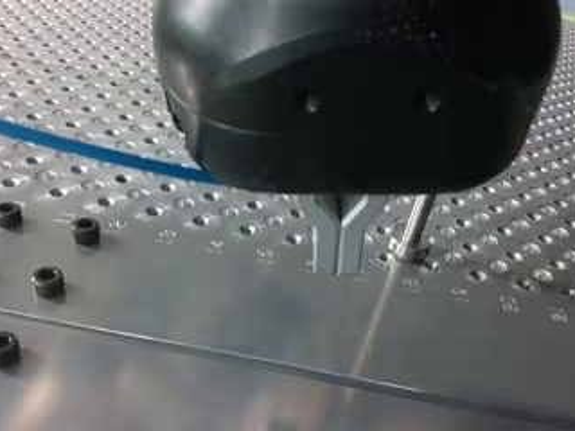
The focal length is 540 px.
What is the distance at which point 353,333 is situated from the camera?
0.644 ft

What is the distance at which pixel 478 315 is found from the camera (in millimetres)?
214

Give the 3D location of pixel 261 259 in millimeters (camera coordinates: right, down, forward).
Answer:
(-11, 18, 221)

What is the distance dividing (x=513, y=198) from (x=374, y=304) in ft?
0.410

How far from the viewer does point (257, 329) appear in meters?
0.190

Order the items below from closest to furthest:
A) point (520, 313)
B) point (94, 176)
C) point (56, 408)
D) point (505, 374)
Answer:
point (56, 408) → point (505, 374) → point (520, 313) → point (94, 176)

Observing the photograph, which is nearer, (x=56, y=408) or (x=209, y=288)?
(x=56, y=408)

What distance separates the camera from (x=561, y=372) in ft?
0.650

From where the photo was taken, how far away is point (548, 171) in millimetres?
325

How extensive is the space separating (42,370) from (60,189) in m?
0.094

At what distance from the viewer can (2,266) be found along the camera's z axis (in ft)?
0.632

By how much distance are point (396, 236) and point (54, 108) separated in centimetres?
18.9

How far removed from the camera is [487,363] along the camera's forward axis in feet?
0.641

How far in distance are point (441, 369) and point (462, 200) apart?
0.380 ft

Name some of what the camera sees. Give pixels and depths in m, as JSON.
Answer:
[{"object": "post", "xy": [415, 230], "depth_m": 0.229}]

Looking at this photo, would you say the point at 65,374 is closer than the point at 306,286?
Yes

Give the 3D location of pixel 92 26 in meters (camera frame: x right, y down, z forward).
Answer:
(-0.143, -0.139, 0.408)

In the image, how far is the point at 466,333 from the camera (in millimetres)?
206
